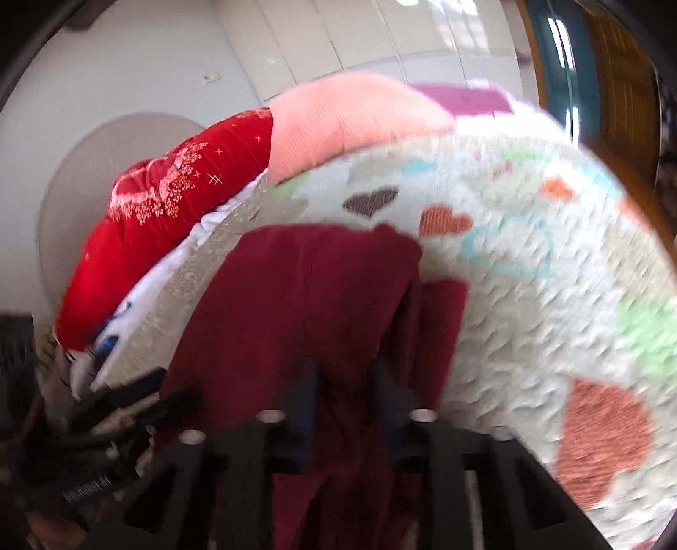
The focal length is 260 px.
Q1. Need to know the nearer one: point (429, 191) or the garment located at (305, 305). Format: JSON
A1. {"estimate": "garment located at (305, 305)"}

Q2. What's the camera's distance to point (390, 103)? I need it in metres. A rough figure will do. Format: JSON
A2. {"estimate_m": 0.39}

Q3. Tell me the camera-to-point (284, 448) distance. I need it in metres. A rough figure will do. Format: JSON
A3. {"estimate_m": 0.07}

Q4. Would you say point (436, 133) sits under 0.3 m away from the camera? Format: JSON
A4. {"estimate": false}

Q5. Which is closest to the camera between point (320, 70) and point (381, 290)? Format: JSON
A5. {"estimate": "point (381, 290)"}

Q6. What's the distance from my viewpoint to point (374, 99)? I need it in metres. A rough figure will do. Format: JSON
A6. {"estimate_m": 0.39}

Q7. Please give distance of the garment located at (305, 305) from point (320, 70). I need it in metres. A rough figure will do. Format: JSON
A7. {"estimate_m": 2.03}

